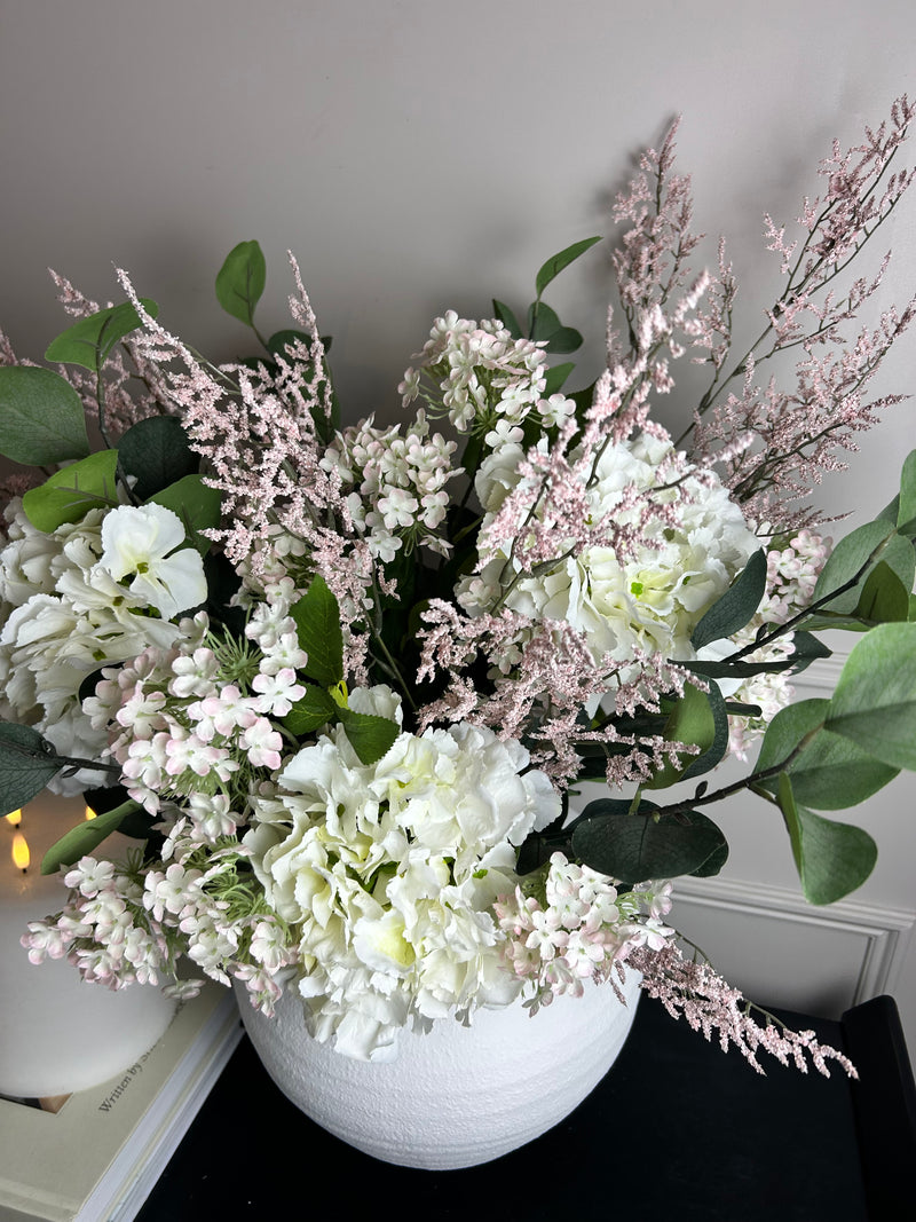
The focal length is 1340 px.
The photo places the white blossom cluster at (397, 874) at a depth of 67 cm.
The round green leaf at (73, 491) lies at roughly 72 cm from the camera.
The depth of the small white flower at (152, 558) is 70 cm.
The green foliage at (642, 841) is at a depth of 68 cm.
